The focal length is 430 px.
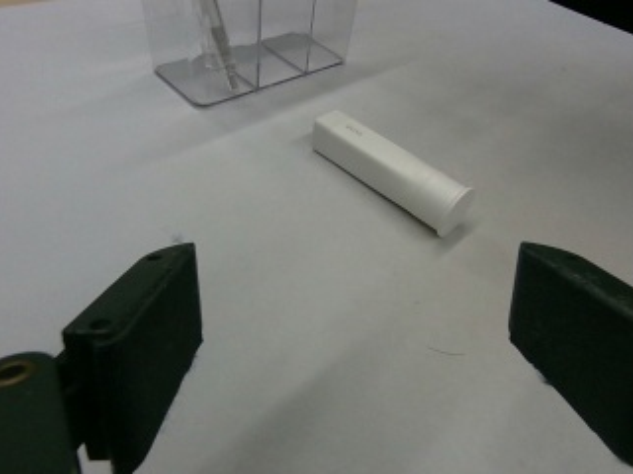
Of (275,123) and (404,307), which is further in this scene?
(275,123)

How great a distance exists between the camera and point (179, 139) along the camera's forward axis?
236mm

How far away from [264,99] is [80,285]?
0.16 m

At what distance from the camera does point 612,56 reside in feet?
1.29

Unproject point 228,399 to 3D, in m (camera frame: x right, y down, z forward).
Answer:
(-0.030, 0.055, 0.144)

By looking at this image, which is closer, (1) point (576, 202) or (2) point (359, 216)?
(2) point (359, 216)

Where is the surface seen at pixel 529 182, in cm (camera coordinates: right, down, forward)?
(12.4, -3.2, 24.7)

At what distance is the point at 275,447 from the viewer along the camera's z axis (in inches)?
5.34

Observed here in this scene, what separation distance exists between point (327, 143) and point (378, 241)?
0.06m

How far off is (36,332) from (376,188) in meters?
0.16

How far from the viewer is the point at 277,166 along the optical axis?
0.754ft

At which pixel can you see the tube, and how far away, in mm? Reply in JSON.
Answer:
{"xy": [392, 170], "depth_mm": 208}

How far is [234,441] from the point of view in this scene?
0.445ft

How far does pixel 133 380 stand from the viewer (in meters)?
0.07

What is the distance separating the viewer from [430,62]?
1.119 ft

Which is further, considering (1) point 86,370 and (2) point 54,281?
(2) point 54,281

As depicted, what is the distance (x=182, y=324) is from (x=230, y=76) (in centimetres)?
20.3

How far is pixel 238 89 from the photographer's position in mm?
264
